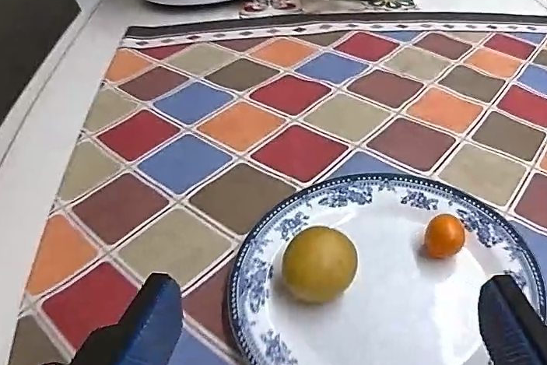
With 12 o'clock as straight ahead, which is closer to the direction of the small orange at [445, 235] for a viewer at the camera looking where it looks: 9 o'clock or 3 o'clock?
a. 9 o'clock
b. 3 o'clock
Answer:
b.
Picture this frame reflected across its horizontal center line. On which side of the small orange at [445, 235], right or left, does the yellow fruit at [318, 264] land?
a. right
b. left
Answer:
b.
